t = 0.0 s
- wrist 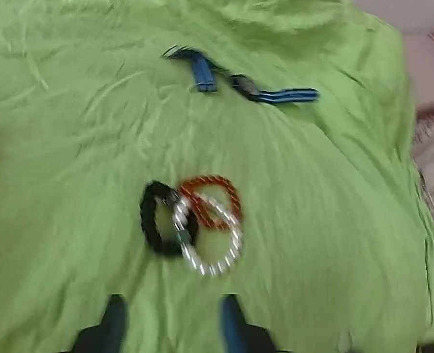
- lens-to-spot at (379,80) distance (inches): 18.0
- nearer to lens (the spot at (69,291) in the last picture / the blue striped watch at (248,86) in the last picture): spot at (69,291) in the last picture
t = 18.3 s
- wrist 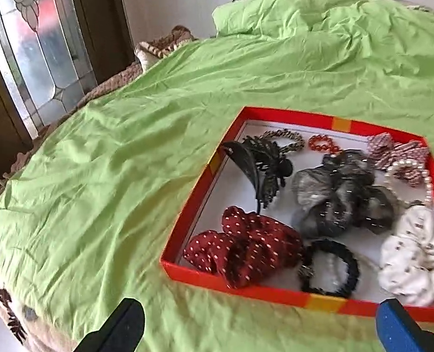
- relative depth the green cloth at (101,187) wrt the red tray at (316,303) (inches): 5.8
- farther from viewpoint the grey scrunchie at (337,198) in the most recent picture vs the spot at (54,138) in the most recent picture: spot at (54,138) in the most recent picture
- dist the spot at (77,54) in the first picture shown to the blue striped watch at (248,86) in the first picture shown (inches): 8.7
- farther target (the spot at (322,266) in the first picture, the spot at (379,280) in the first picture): spot at (379,280) in the first picture
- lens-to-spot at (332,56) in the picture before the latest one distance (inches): 18.7
